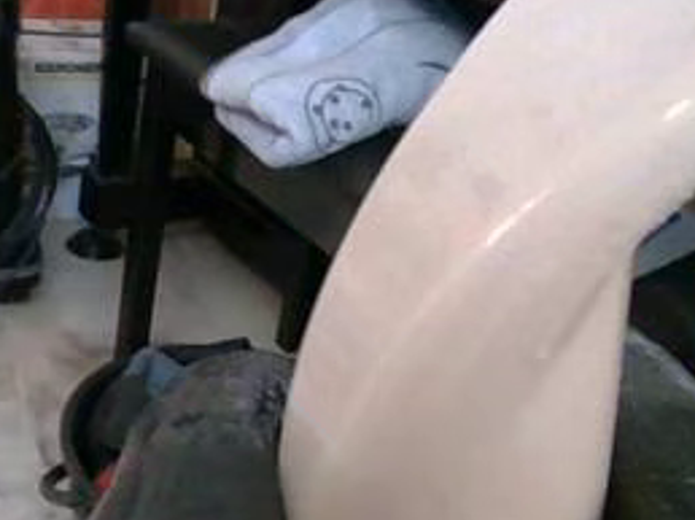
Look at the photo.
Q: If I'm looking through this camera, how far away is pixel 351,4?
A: 99.7 cm
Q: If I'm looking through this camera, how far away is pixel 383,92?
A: 93.3 cm
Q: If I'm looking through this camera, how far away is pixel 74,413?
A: 81.6 cm
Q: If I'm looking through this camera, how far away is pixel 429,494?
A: 6.1 cm
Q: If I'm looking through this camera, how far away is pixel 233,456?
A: 7.0 cm
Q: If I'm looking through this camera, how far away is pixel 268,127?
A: 92.5 cm
